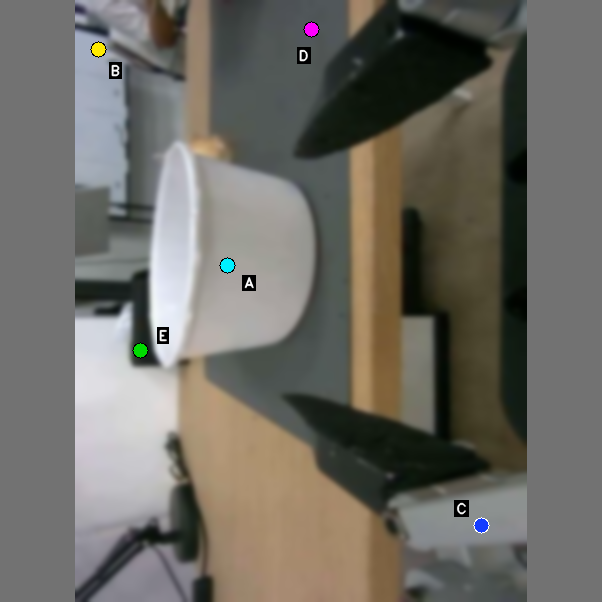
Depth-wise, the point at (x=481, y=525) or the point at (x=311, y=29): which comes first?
point at (x=481, y=525)
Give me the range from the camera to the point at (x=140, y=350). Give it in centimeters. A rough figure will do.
69
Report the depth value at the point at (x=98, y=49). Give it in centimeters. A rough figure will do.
266
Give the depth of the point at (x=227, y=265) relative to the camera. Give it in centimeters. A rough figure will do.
25
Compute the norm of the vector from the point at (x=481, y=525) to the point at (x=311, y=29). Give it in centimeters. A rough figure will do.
40
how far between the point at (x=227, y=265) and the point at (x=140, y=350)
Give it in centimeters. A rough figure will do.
52
